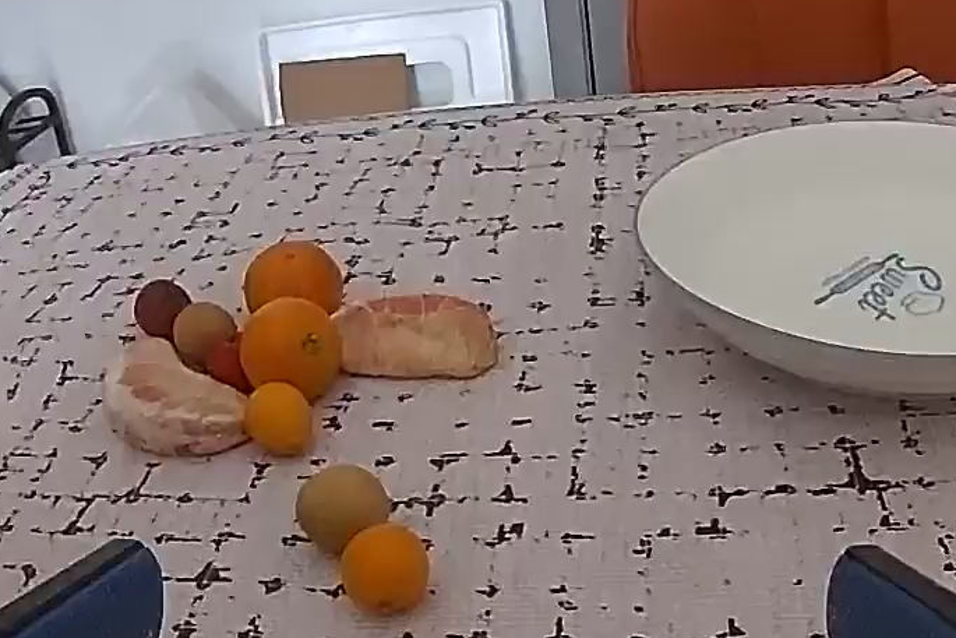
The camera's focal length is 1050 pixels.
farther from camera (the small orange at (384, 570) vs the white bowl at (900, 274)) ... white bowl
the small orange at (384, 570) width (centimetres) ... 2.4
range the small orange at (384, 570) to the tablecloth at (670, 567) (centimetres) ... 8.0
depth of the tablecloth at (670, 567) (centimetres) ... 28.5
